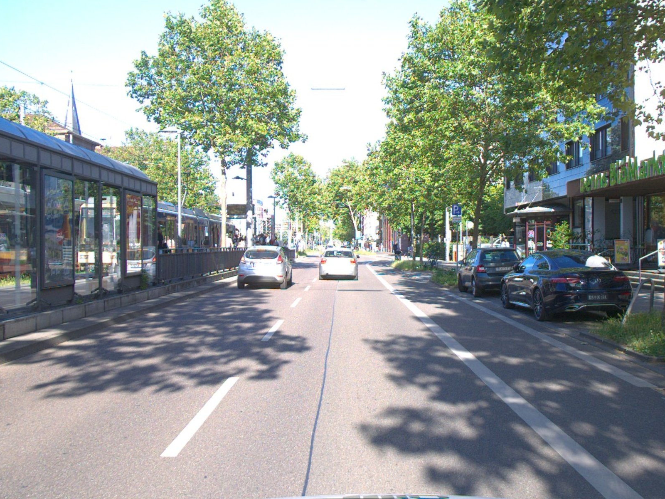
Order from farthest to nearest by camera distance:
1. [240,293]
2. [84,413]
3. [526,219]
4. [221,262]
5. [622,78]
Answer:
[526,219] → [221,262] → [240,293] → [622,78] → [84,413]

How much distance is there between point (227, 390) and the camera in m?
7.22

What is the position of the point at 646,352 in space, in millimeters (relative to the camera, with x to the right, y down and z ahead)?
(4448, 1389, 9350)

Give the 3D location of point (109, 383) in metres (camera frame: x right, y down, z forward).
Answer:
(-2.47, 1.41, 7.57)

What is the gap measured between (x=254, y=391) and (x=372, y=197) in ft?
138

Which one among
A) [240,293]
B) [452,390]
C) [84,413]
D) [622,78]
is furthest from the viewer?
[240,293]

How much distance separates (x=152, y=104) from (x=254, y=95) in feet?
17.9

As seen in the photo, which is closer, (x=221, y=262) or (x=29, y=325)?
(x=29, y=325)

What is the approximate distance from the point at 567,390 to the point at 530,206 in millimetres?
47723

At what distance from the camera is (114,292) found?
15492 millimetres

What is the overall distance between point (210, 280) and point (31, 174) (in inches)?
466

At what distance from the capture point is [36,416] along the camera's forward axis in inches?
239

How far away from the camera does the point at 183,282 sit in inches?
788

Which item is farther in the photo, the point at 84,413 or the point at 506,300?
the point at 506,300

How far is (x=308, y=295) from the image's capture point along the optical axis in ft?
67.9

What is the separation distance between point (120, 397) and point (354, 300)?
12691 millimetres

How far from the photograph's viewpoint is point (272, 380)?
779 centimetres

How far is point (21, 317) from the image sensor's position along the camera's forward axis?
10.3 meters

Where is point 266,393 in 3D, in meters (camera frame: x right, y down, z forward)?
(-0.69, 1.44, 7.10)

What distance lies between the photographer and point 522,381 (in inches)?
308

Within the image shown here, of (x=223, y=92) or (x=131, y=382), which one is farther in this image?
(x=223, y=92)

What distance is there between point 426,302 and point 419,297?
1.69m

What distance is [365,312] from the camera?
51.6 ft
